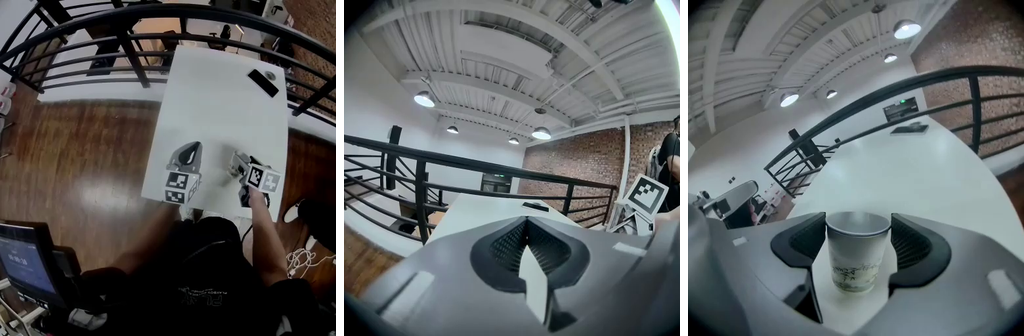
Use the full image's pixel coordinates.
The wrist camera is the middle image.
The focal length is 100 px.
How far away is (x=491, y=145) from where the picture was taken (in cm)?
554.0

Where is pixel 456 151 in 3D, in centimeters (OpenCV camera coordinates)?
(-300.6, -89.0, 506.4)

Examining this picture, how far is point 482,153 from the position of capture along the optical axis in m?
5.456

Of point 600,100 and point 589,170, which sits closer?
point 600,100

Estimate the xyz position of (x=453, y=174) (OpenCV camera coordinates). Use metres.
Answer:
(-3.238, 0.344, 5.218)

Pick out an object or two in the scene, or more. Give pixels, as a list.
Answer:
- person [679, 154]

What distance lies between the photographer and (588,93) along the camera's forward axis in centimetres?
154.4

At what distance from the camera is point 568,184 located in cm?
97.0

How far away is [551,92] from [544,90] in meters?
0.160

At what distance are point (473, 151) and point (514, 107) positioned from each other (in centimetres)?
327.6

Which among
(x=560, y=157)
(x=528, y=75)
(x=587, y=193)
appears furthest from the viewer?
(x=560, y=157)

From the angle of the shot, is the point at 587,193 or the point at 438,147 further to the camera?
the point at 438,147

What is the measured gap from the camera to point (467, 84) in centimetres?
197.3

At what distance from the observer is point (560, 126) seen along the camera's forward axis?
361.4 cm

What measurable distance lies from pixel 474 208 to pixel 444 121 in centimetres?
621.0

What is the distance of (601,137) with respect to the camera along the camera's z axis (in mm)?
1878

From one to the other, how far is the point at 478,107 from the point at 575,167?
4313 mm

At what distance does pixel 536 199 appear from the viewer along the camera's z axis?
34.22 inches
